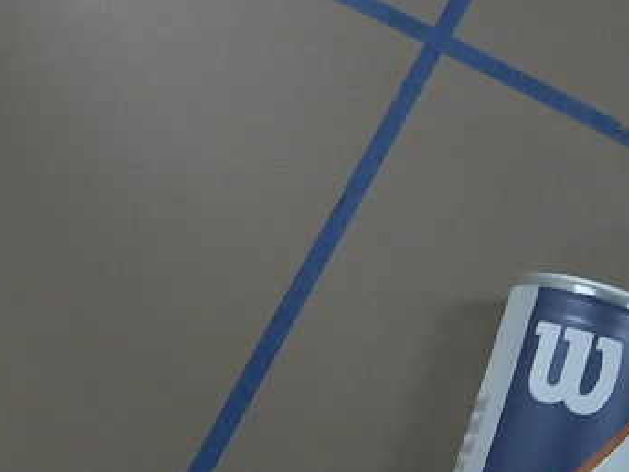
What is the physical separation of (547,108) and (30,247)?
25.7 cm

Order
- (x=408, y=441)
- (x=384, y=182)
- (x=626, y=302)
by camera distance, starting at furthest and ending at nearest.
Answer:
1. (x=384, y=182)
2. (x=408, y=441)
3. (x=626, y=302)

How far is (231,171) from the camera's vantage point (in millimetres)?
415

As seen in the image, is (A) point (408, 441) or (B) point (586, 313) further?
(A) point (408, 441)

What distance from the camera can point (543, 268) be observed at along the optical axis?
0.398 meters

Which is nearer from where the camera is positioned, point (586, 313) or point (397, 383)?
point (586, 313)

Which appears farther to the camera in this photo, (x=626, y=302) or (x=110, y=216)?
(x=110, y=216)

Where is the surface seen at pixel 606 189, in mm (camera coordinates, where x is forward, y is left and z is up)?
(406, -143, 23)

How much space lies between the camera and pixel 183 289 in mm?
403

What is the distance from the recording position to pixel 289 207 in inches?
16.13

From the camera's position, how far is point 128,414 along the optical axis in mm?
391

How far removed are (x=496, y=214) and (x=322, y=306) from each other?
0.095 metres

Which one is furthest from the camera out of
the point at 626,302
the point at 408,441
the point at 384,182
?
the point at 384,182

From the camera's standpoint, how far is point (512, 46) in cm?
42.4

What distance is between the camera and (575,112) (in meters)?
0.415

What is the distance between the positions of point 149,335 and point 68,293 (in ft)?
0.139

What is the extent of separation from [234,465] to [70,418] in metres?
0.077

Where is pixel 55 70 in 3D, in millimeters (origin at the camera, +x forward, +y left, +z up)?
(428, 125, 81)

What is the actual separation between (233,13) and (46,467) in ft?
0.762

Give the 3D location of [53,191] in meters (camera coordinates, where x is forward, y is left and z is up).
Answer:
(0.415, 0.123, 0.021)

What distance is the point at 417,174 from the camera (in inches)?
16.17

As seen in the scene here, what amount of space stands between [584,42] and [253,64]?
0.549 ft

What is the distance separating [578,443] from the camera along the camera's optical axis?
317mm
